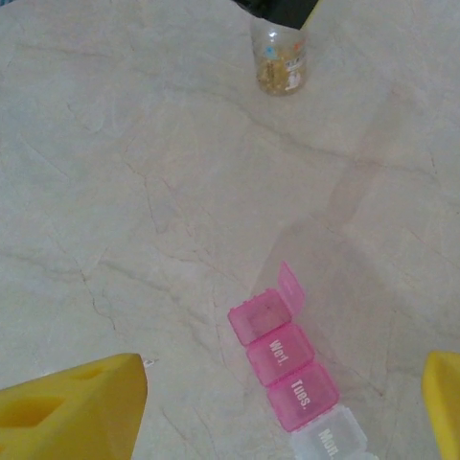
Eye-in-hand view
From the fingertips, the distance to the jar at column 279, row 45 comes to 11.9 inches.
